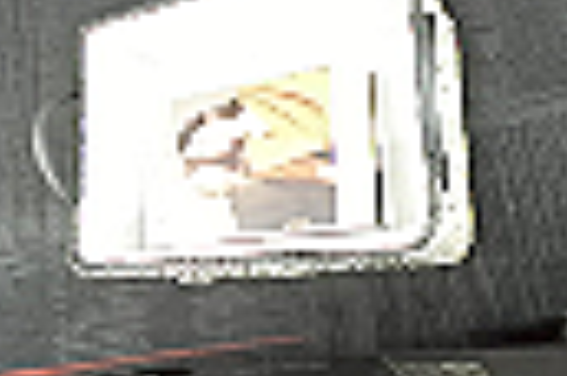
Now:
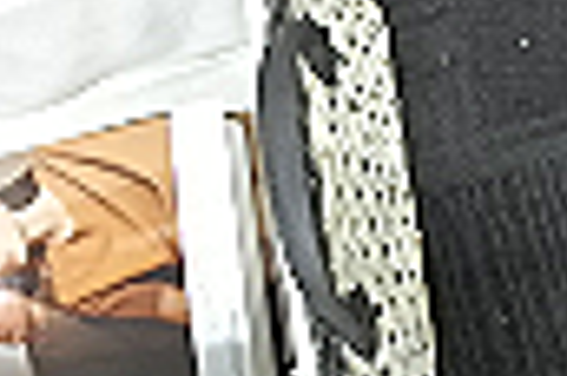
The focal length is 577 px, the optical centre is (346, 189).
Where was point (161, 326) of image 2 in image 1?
[316, 183]
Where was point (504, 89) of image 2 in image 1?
[524, 74]
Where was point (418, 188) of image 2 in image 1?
[469, 130]
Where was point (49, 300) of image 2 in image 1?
[246, 171]
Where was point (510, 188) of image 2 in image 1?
[524, 132]
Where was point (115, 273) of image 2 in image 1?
[290, 156]
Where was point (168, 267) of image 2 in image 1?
[324, 153]
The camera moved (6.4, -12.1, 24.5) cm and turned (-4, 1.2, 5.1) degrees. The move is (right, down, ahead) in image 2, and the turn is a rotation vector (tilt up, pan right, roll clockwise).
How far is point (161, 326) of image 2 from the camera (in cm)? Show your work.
Match in image 1: (316, 183)
Lens distortion: small
With the camera's turn undone = (316, 183) rotated by (4, -1.2, -5.1) degrees = (302, 146)
Shift in y = 146 - 326 = -180 px
Pixels from centre = 146 - 189 = -43 px
Depth = (focal length · move down - pixels from centre · move ahead) / shift = (577 · (-12.1) - (-43) · 24.5) / (-180) = (-6981.7 - (-1053.5)) / (-180) = -5928.2 / (-180) = 32.9 cm
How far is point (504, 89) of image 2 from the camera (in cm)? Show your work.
Match in image 1: (524, 74)
Lens distortion: small
With the camera's turn undone = (524, 74) rotated by (4, -1.2, -5.1) degrees = (501, 17)
Shift in y = 17 - 89 = -72 px
Pixels from centre = 17 - 189 = -172 px
Depth = (focal length · move down - pixels from centre · move ahead) / shift = (577 · (-12.1) - (-172) · 24.5) / (-72) = (-6981.7 - (-4214)) / (-72) = -2767.7 / (-72) = 38.4 cm
